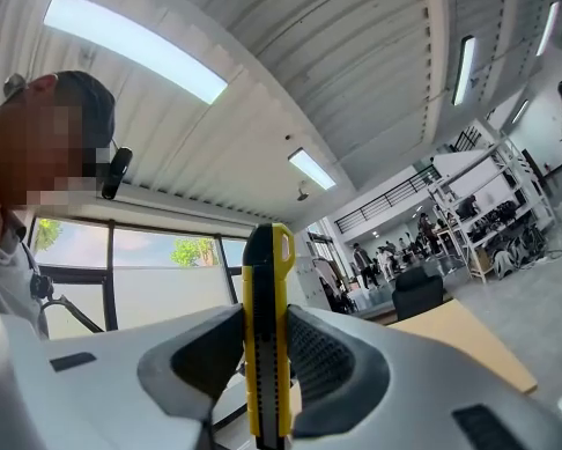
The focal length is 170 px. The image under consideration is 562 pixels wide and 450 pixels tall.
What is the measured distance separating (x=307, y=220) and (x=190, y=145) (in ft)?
9.982

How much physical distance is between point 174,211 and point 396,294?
278.7 cm

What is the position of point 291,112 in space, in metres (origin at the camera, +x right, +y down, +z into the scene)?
(0.120, -1.080, 1.546)

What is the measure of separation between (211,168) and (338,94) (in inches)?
66.87

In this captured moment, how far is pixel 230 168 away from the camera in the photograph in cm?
213.3

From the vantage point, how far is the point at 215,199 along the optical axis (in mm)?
2580

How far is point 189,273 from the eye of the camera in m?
2.317

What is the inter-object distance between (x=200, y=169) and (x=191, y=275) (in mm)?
1507

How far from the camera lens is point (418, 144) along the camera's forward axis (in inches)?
114.46

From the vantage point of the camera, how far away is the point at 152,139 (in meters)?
1.369

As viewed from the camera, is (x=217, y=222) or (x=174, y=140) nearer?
(x=174, y=140)

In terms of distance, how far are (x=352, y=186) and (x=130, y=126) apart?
3458 millimetres

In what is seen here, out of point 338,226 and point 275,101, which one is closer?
point 275,101

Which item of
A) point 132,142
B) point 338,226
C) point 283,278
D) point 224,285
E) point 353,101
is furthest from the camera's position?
point 338,226

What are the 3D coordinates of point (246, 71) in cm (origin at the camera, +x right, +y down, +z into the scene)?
(-25.9, -127.7, 117.9)

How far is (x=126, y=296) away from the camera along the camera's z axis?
1.534m

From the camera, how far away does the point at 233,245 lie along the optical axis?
314.3 cm

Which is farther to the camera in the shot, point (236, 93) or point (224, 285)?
point (224, 285)

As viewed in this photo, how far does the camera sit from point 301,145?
2.176 m

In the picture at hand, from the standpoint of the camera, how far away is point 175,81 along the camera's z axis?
0.824 meters

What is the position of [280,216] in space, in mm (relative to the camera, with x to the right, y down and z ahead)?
(-11, -174, 3842)

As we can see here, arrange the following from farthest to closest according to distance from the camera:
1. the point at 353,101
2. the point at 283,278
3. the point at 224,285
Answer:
the point at 224,285, the point at 353,101, the point at 283,278

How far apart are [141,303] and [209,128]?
2.130 m
